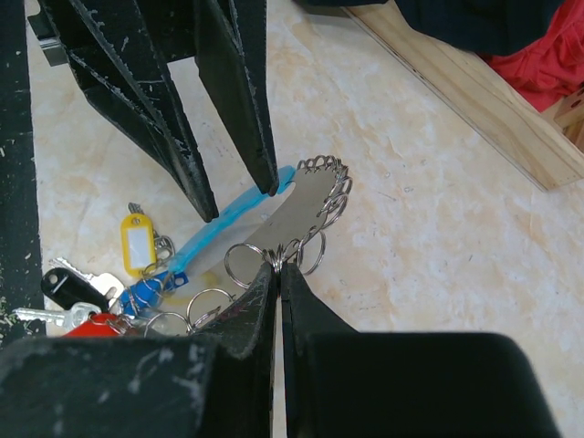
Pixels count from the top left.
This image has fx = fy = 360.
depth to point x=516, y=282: 35.7 cm
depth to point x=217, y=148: 30.2 cm
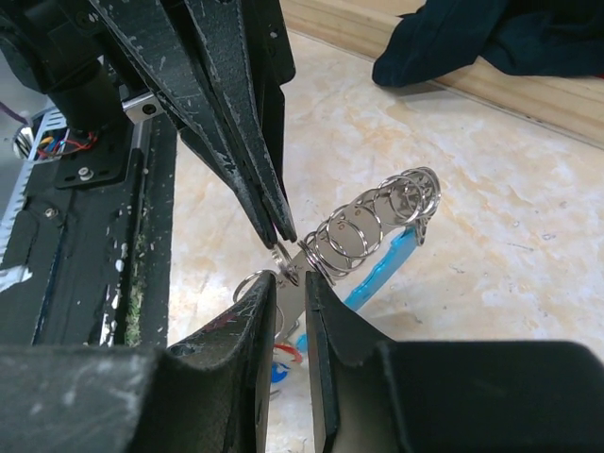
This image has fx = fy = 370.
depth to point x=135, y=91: 16.1 cm
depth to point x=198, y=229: 33.3 cm
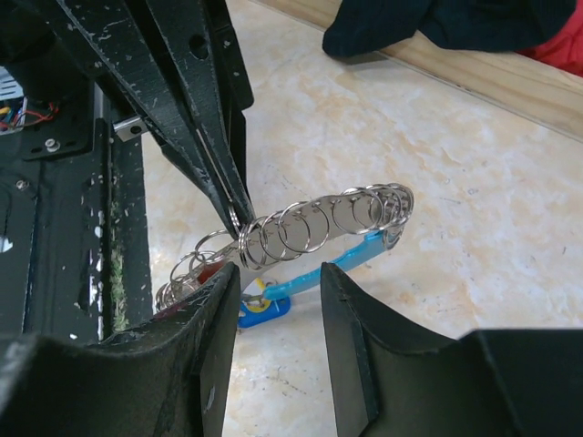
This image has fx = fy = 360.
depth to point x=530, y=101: 36.5 cm
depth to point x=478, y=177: 34.9 cm
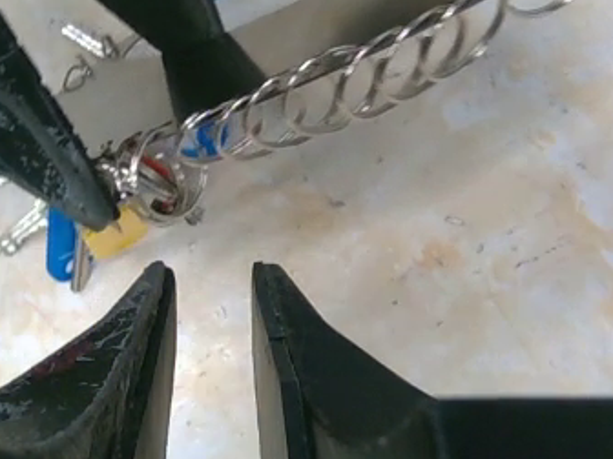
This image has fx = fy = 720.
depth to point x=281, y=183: 26.9 cm
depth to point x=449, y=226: 26.4 cm
